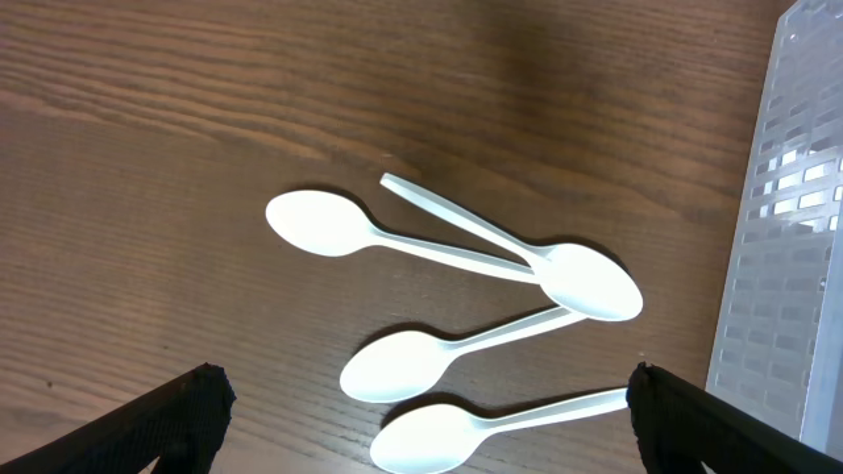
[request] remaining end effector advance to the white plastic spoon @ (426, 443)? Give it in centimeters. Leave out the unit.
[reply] 9.8
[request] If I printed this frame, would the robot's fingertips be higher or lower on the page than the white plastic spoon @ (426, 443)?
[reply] higher
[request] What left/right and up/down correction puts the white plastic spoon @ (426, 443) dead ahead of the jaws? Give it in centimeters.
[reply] right: 0.1, then down: 14.3
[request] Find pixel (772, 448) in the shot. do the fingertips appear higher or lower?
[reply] higher
